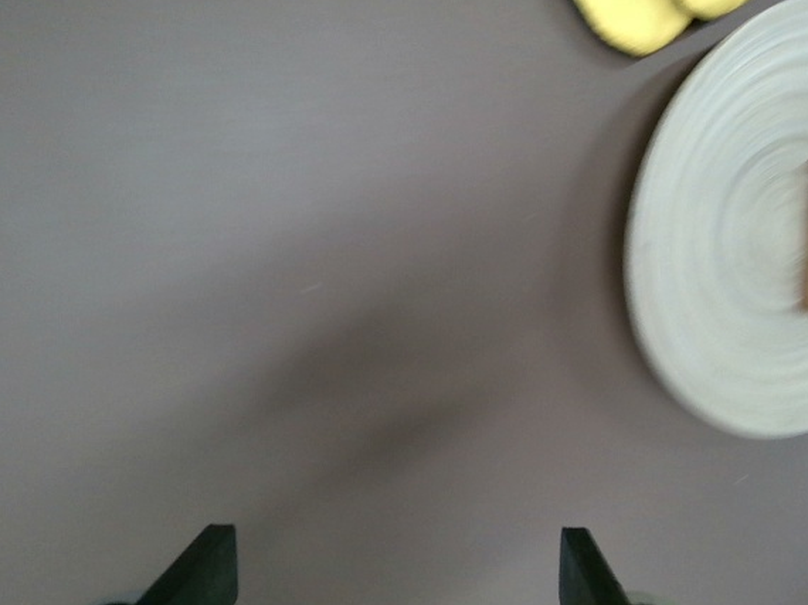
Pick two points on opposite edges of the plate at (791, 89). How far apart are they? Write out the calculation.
Real span ≈ 29.3 cm
Opposite edges: (754, 19), (754, 437)
Apparent span = 437 - 19 = 418 px
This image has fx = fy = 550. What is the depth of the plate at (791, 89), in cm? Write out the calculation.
Depth = focal length * real span / apparent span = 550 * 29.3 / 418 = 38.6 cm
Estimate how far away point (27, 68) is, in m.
0.27
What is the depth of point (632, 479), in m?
0.42
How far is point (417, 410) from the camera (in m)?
0.36
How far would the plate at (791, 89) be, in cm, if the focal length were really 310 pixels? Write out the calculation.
Depth = focal length * real span / apparent span = 310 * 29.3 / 418 = 21.7 cm
